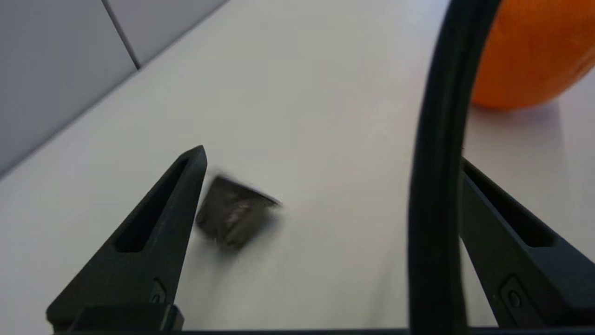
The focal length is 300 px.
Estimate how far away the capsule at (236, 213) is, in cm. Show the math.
Actual size ≈ 3.3 cm
Edge pixels: (220, 250), (249, 186)
Size in pixels = √((249 − 220)² + (250 − 186)²) = 70 px
Depth = focal length × actual size ÷ size in pixels = 300 × 3.3 ÷ 70 = 14.1 cm
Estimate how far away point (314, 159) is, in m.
0.17
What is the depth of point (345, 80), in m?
0.21
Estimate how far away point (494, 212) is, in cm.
8.4
